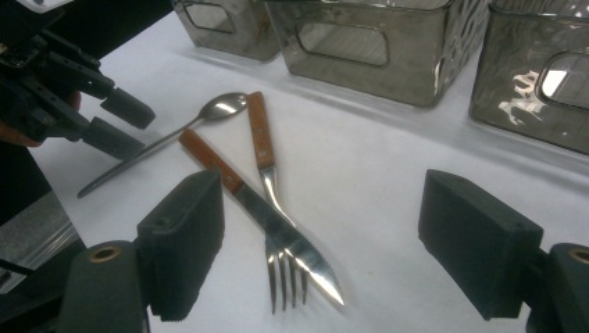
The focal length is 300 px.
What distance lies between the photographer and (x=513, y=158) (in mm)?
183

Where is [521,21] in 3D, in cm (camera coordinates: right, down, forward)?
(11.0, -7.0, 14.5)

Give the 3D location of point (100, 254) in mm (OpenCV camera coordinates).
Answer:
(-41, 19, 64)

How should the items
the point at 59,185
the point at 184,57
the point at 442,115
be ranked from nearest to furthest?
the point at 442,115 → the point at 59,185 → the point at 184,57

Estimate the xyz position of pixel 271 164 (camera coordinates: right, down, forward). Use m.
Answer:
(-0.016, -0.001, 0.222)

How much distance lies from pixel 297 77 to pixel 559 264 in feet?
0.881

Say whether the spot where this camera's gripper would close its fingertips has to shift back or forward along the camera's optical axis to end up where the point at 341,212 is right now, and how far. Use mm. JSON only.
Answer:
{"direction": "forward", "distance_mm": 81}

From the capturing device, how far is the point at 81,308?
4.9cm

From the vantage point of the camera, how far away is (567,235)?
15.0 cm

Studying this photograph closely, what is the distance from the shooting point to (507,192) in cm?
17.2

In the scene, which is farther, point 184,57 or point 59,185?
point 184,57

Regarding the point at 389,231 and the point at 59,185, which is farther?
the point at 59,185

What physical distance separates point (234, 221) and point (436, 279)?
13.1 cm

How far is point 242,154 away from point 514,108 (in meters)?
0.191

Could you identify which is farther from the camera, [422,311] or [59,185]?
[59,185]

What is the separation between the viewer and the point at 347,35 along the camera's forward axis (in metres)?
0.225

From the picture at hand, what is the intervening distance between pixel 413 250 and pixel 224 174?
0.458ft

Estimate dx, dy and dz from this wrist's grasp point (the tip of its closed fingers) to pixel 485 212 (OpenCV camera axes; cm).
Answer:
(3.6, 0.4, -4.2)

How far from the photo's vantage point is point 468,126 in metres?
0.206

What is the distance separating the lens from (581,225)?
0.151m

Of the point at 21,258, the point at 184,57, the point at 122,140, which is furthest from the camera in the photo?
the point at 21,258

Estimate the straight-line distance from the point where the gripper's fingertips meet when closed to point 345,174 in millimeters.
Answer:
102

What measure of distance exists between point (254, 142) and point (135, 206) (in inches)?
4.49

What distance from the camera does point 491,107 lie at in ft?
0.622

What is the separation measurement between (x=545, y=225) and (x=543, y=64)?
0.082 m

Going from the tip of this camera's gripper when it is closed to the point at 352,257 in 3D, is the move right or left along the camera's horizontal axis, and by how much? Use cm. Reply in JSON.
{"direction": "right", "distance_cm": 2.5}

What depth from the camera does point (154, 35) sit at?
47.4 cm
